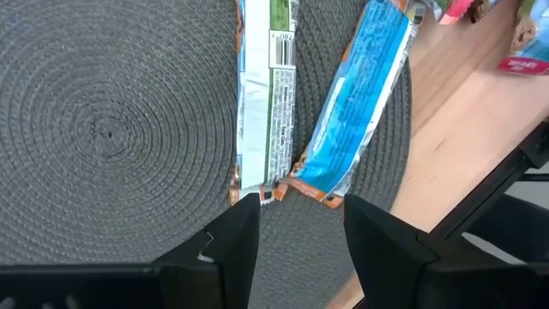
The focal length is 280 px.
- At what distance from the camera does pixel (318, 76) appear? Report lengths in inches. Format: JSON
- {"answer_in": 6.7}
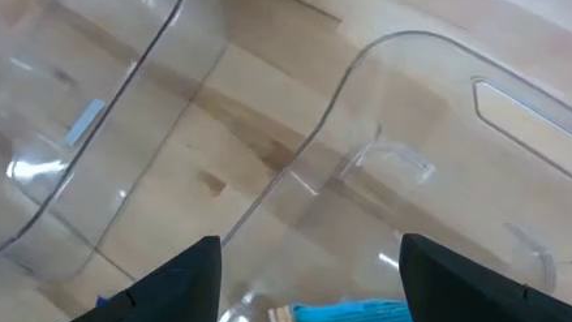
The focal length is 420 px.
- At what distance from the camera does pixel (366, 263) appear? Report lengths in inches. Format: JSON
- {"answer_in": 10.4}
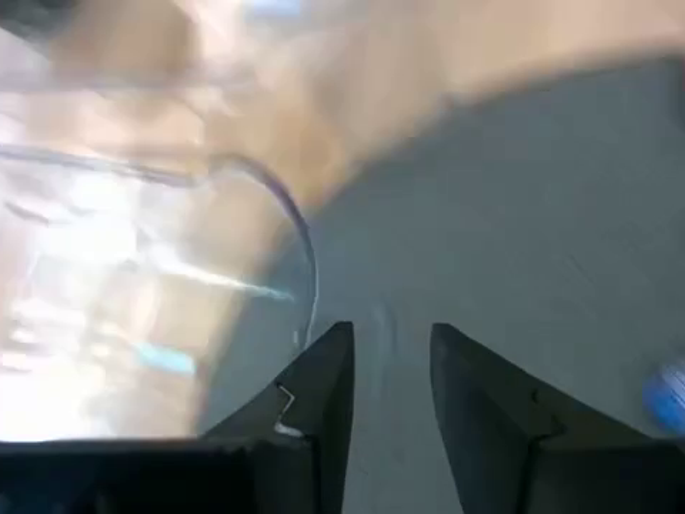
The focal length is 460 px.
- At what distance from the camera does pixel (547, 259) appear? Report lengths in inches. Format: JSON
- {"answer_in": 6.9}
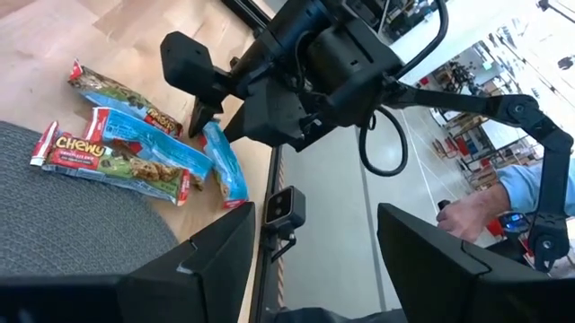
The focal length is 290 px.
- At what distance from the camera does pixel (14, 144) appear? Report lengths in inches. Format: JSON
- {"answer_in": 8.7}
